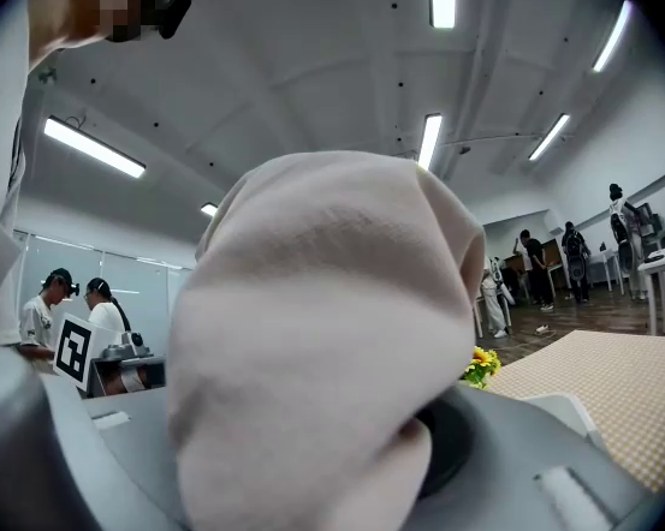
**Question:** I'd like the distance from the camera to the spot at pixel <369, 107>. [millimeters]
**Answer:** 2045

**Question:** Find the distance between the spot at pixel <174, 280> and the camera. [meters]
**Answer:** 2.43

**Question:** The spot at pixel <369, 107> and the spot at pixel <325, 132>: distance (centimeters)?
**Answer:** 73

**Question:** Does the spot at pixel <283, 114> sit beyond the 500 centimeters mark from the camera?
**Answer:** no

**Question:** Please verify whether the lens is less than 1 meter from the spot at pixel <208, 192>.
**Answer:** no

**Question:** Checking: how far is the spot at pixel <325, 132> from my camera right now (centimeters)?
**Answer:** 238

